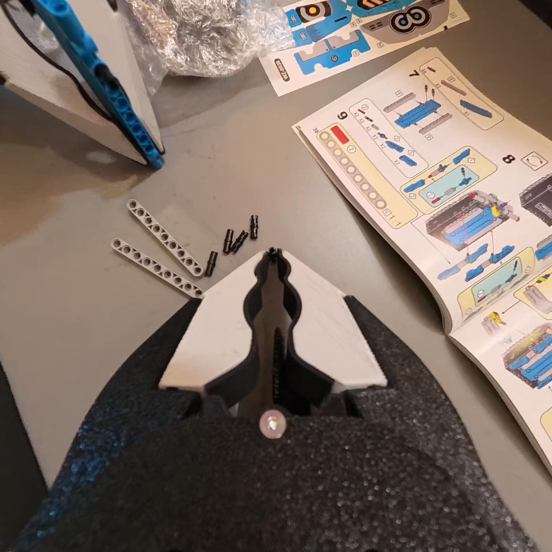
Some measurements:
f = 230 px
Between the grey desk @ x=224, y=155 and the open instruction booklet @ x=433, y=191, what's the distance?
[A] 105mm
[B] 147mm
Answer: [B]
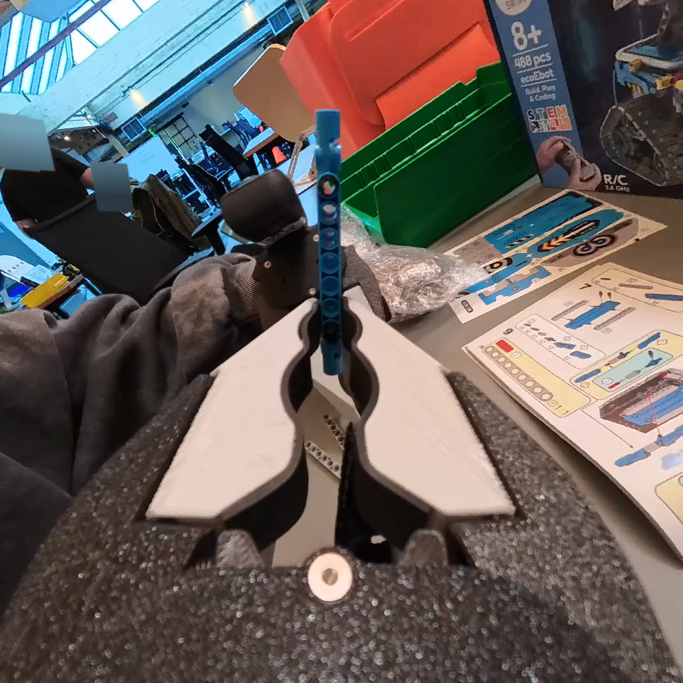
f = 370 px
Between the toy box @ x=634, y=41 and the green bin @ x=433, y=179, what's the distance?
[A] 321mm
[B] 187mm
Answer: [B]
